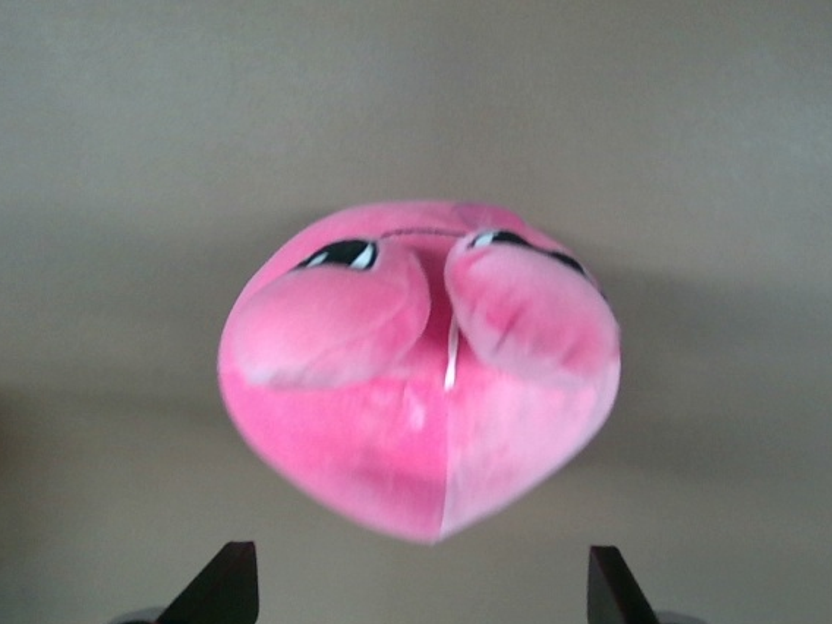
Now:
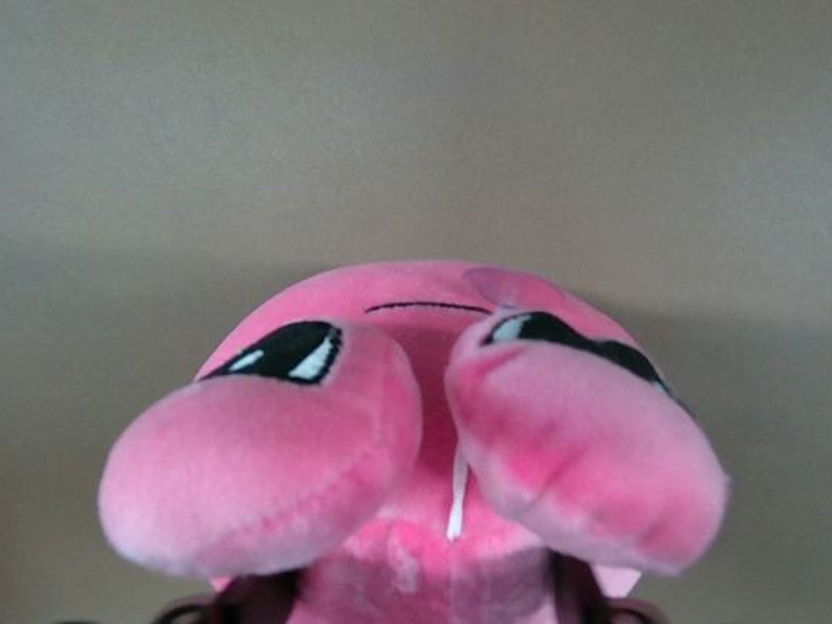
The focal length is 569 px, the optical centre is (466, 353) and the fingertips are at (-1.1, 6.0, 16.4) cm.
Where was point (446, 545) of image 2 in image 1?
[444, 394]
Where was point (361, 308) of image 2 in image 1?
[378, 234]
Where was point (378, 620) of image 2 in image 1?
[396, 453]
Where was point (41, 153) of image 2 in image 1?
[84, 112]
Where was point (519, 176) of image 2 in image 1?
[491, 132]
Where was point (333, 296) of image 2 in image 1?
[354, 227]
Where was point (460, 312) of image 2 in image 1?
[449, 238]
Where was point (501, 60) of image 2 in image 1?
[475, 34]
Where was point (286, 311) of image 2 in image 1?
[319, 238]
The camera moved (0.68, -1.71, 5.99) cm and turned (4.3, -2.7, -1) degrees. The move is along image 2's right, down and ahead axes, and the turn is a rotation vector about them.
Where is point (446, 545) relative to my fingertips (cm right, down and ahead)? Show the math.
Match in image 1: (444, 394)
Lens distortion: small
Without the rotation = (444, 394) rotated by (-4.3, 2.7, 1) degrees = (470, 437)
Parallax in y = 437 - 545 = -108 px
Pixels from centre = 437 - 353 = 84 px
Depth = (focal length × move down - pixels from centre × move ahead) / parallax = (569 × (-1.71) - 84 × 5.99) / (-108) = (-972.99 - 503.16) / (-108) = -1476.15 / (-108) = 13.7 cm
Right of the camera = (x - centre x) × depth / focal length = (446 - 466) × 13.7 / 569 = -0.5 cm
Down from the camera = (y - centre y) × depth / focal length = (545 - 353) × 13.7 / 569 = 4.6 cm
From the fingertips = (right, down, depth) - fingertips = (-0.5, 4.6, 13.7) - (-1.1, 6.0, 16.4) = (0.6, -1.4, -2.7) cm
Between the fingers? maybe
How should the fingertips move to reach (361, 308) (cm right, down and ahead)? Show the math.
Match in image 1: (378, 234)
Lens distortion: small
Without the rotation = (378, 234) rotated by (-4.3, 2.7, 1) degrees = (408, 277)
Parallax in x = 408 - 361 = 47 px
Pixels from centre = 408 - 466 = -58 px
Depth = (focal length × move right - pixels from centre × move ahead) / parallax = (569 × 0.68 - (-58) × 5.99) / 47 = (386.92 - (-347.42)) / 47 = 734.34 / 47 = 15.6 cm
Right of the camera = (x - centre x) × depth / focal length = (361 - 466) × 15.6 / 569 = -2.9 cm
Down from the camera = (y - centre y) × depth / focal length = (308 - 353) × 15.6 / 569 = -1.2 cm
From the fingertips = (right, down, depth) - fingertips = (-2.9, -1.2, 15.6) - (-1.1, 6.0, 16.4) = (-1.8, -7.2, -0.8) cm
Between the fingers? no
